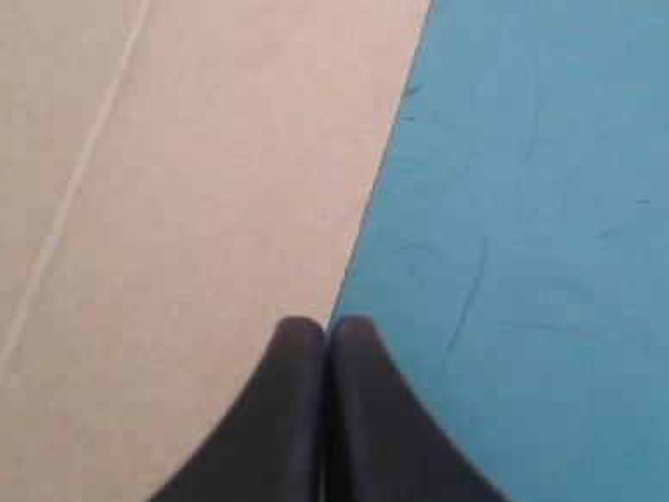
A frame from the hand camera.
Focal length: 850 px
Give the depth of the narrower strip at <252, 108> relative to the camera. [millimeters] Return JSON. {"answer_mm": 300}
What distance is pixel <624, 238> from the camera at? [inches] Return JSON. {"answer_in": 11.7}
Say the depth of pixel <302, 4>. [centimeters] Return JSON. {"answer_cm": 30.5}
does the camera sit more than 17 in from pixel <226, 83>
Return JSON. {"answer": false}
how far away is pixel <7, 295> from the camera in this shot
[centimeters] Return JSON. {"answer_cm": 28.9}
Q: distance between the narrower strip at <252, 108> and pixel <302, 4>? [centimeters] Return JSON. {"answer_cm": 4.4}
